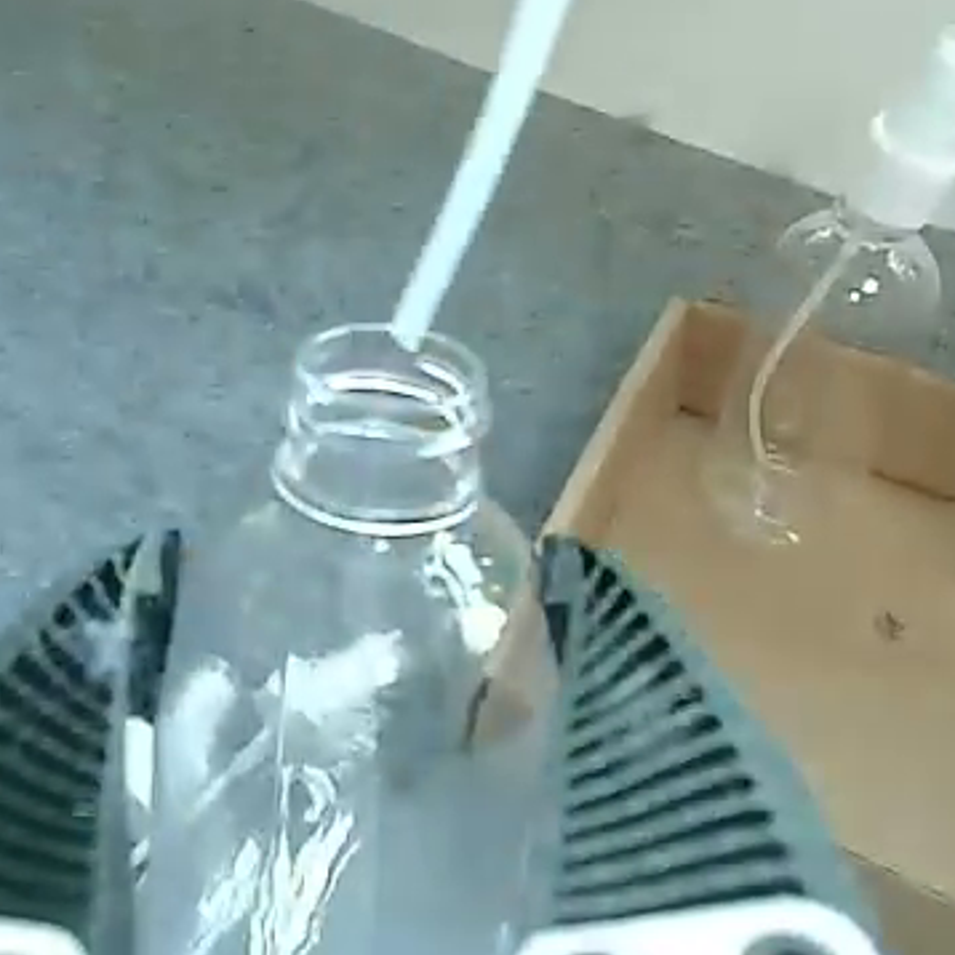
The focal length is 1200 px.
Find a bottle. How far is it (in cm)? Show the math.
Position in the image: (854, 276)
Endpoints: (774, 249), (932, 321)
Size in the image = √((932 - 774)² + (321 - 249)²) = 174 px
Physical size ≈ 4.0 cm
Depth = focal length · physical size / size in the image = 1200 · 4.0 / 174 = 27.6 cm
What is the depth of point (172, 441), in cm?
35.9
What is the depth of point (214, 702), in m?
0.111
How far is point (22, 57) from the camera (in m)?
0.548
